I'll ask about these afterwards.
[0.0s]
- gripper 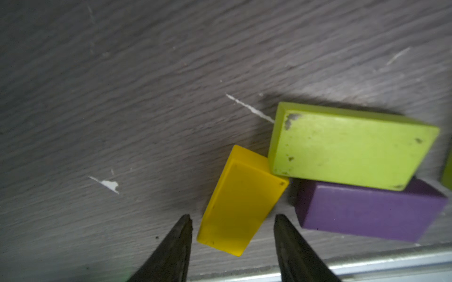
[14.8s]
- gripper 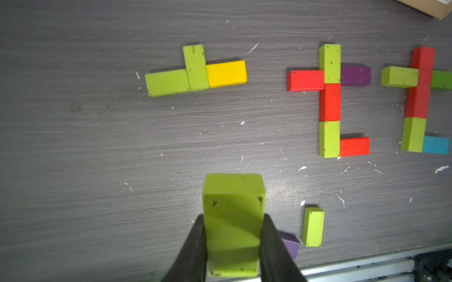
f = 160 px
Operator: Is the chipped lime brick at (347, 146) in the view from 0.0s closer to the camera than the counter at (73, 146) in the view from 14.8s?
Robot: Yes
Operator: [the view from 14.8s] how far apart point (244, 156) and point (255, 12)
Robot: 22.3 centimeters
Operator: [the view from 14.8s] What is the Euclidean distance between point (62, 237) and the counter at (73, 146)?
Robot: 13.4 centimeters
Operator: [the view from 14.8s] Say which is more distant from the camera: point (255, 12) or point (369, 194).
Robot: Point (369, 194)
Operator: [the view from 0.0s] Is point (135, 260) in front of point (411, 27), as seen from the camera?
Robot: No
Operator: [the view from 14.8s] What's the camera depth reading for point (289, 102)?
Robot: 27.3 centimeters
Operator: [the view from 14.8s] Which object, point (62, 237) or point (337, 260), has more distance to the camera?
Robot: Point (337, 260)
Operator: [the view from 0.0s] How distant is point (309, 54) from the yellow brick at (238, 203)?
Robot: 7.3 centimeters
